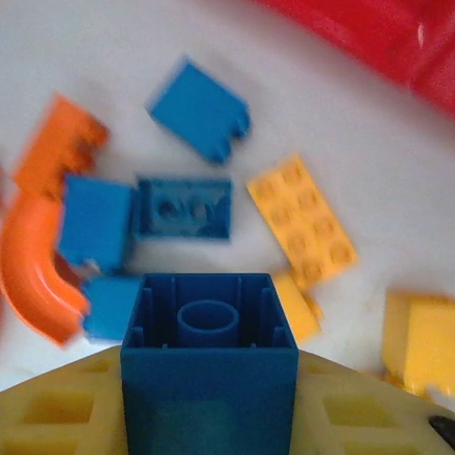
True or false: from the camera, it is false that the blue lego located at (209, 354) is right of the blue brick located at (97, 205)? False
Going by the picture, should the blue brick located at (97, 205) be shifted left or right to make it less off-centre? Right
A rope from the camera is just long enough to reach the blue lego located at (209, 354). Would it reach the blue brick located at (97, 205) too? No
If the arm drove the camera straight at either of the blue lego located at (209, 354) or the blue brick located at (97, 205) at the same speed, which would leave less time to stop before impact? The blue lego
